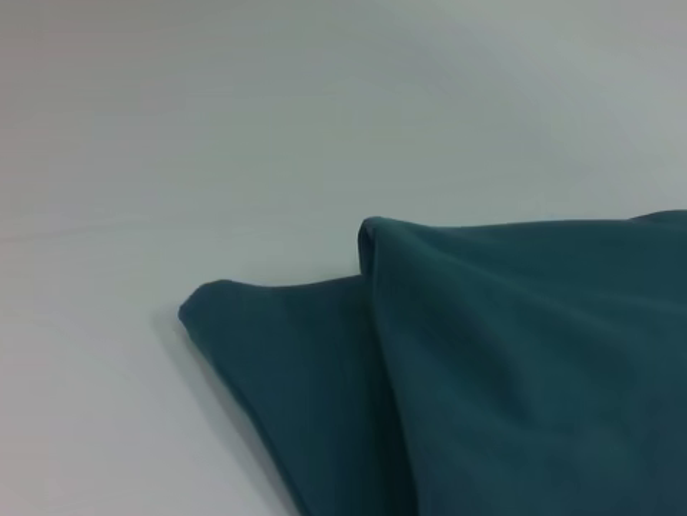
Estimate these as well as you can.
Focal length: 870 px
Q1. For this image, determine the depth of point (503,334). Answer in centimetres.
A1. About 33.6 cm.

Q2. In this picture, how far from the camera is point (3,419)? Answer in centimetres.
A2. That's 27.6 cm.

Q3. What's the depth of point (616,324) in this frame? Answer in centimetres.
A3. Close to 35.6 cm.

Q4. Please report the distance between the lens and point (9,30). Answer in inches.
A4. The camera is 22.6 in from point (9,30).

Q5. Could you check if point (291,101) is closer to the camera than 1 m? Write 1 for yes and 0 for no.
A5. 1

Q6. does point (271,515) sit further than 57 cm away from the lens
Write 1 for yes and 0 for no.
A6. 0

